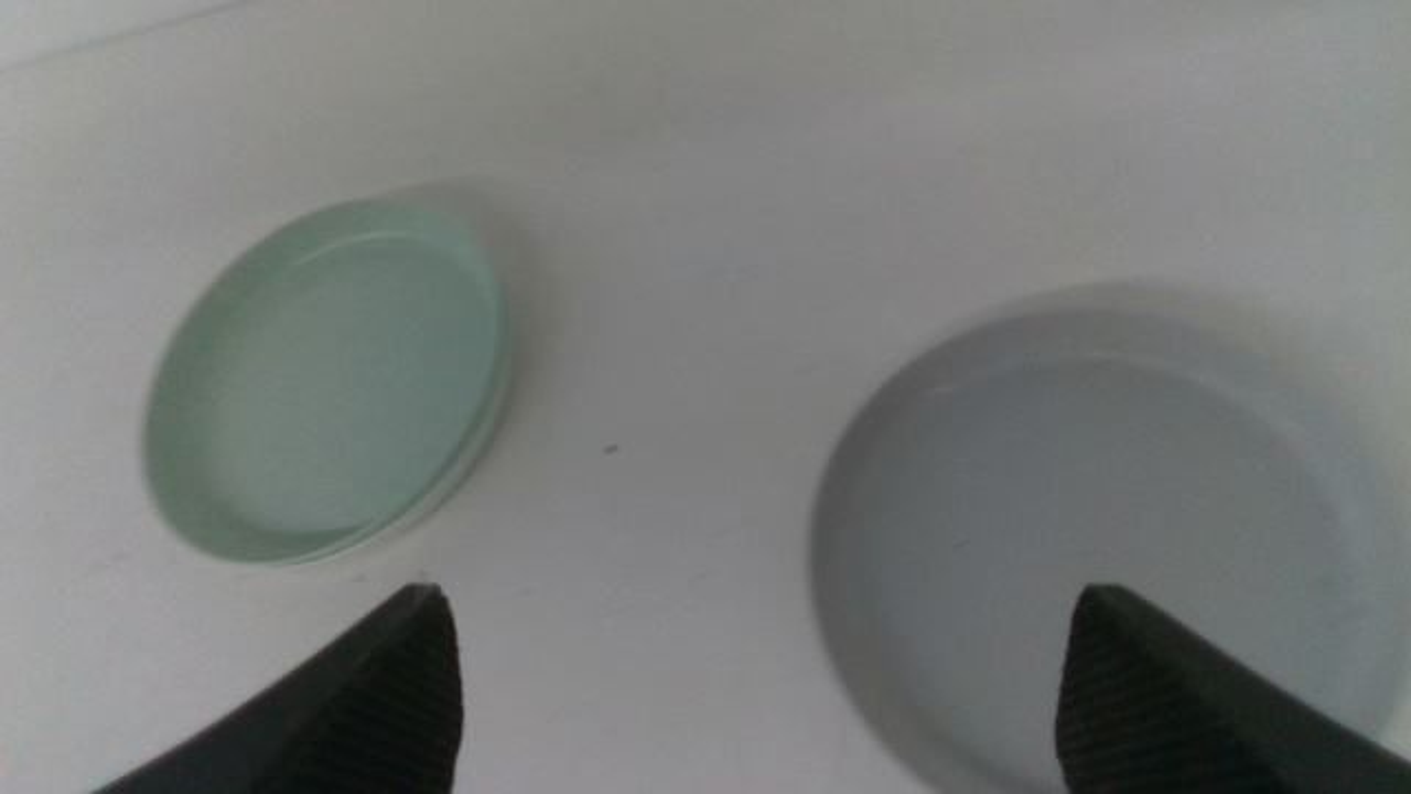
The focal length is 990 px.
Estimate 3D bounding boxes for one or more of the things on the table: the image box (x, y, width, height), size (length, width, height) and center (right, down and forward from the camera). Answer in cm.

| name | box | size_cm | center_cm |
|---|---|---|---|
| light green plate | [143, 201, 366, 364] | [18.3, 17.7, 2.0] | [-17.5, -1.3, 46.3] |

